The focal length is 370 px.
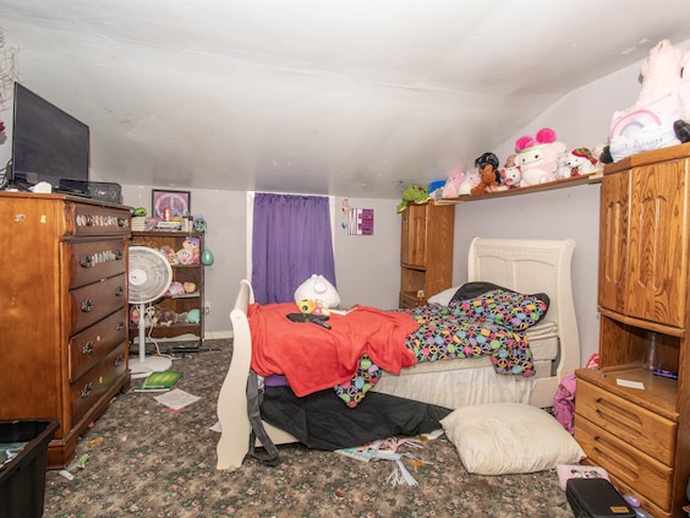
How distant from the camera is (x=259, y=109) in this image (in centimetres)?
281

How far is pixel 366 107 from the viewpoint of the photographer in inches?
111

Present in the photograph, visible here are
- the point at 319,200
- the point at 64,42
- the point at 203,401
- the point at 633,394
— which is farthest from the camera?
the point at 319,200

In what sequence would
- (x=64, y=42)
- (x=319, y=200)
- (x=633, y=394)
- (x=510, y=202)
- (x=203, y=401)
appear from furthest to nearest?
(x=319, y=200), (x=510, y=202), (x=203, y=401), (x=64, y=42), (x=633, y=394)

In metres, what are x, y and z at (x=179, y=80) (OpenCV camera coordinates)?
(-1.08, -1.17, 2.47)

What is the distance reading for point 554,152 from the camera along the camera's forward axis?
2.70m

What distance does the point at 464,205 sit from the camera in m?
4.07

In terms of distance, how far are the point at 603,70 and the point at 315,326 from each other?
8.11 ft

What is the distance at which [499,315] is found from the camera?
2630 millimetres

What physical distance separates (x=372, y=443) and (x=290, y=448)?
49 cm

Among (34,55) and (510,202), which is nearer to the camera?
(34,55)

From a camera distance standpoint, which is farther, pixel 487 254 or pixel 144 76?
pixel 487 254

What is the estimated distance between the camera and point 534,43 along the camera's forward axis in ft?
6.53

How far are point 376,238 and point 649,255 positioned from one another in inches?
139

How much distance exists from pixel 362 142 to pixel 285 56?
127 cm

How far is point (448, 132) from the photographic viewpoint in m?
3.24

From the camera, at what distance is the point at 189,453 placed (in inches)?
85.1

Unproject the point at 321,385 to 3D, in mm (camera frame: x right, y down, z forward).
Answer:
(-134, 717, 2129)

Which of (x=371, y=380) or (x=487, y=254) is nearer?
(x=371, y=380)

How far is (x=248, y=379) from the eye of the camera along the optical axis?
81.4 inches

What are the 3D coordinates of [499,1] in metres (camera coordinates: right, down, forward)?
(0.69, -1.14, 1.65)

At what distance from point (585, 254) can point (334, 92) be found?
211 centimetres

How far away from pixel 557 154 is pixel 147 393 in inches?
142
